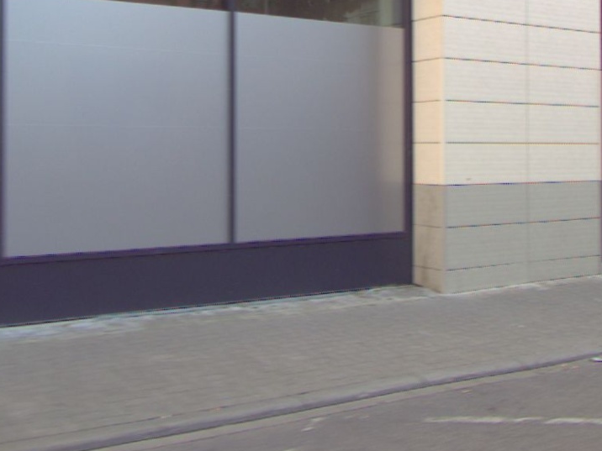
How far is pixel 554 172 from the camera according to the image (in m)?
9.80

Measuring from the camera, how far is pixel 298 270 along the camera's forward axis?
27.6ft

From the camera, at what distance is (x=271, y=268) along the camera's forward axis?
8.15 meters

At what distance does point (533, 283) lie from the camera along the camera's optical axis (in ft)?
29.8

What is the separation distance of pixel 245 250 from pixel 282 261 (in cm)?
56

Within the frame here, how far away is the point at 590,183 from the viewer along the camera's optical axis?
10.2 meters

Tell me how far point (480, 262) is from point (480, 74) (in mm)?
1951

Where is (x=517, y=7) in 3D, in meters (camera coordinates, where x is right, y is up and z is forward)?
(2.40, 2.34, 9.28)

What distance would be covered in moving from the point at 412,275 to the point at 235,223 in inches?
87.9

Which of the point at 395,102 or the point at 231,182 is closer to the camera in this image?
the point at 231,182

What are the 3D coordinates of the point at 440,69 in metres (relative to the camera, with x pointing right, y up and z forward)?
(1.44, 1.57, 8.66)

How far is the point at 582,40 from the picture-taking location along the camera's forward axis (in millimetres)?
9950

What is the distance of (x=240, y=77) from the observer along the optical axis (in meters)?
7.80

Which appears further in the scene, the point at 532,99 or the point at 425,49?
the point at 532,99

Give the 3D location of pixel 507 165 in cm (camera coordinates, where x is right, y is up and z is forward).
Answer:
(225, 65, 933)

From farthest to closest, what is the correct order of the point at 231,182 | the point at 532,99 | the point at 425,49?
1. the point at 532,99
2. the point at 425,49
3. the point at 231,182

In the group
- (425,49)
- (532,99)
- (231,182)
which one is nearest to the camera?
(231,182)

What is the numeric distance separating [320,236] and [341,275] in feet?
1.71

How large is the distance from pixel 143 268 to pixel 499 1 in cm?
482

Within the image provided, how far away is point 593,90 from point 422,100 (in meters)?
2.52

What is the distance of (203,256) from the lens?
763cm

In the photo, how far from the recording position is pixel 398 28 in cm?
897
